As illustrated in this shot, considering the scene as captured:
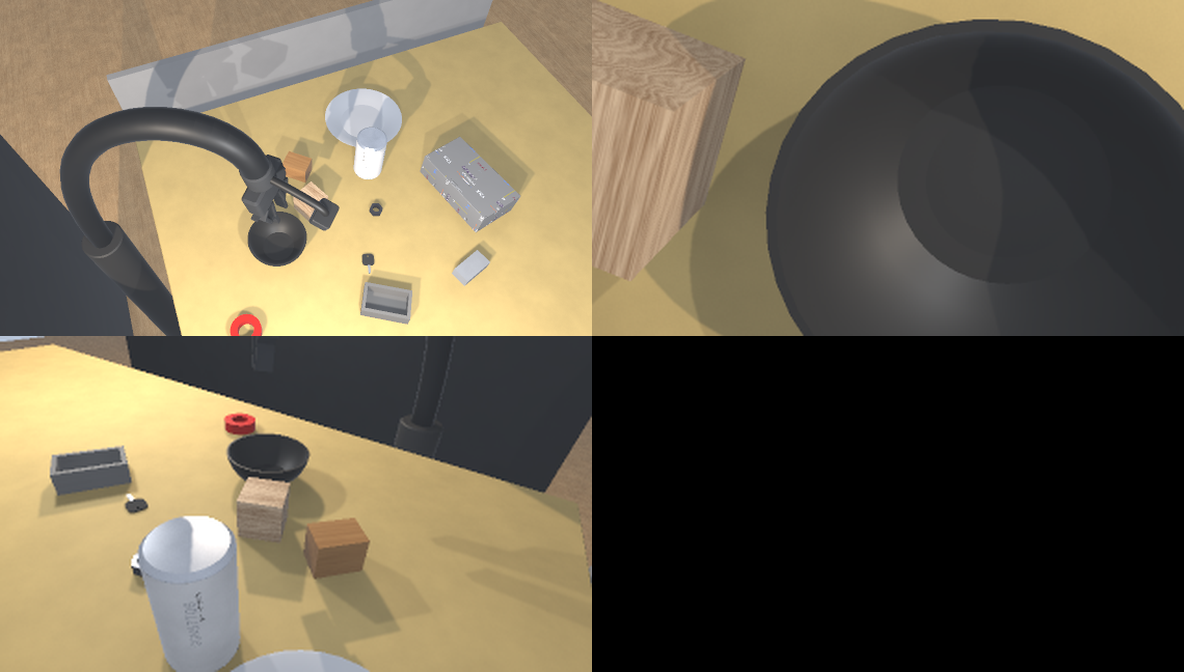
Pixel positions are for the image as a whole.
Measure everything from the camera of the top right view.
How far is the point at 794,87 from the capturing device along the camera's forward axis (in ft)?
0.935

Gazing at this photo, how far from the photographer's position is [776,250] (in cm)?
25.3

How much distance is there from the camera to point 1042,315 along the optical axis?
283 millimetres

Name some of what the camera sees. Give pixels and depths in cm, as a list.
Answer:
- block [594, 132]: 24.2 cm
- bowl [999, 230]: 28.4 cm

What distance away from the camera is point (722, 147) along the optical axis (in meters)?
0.298

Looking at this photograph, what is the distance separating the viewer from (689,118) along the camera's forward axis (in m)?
0.251

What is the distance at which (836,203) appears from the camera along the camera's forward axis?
0.273 meters

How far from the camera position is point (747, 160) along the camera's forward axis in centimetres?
29.8

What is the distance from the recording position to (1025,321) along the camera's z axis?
285 mm
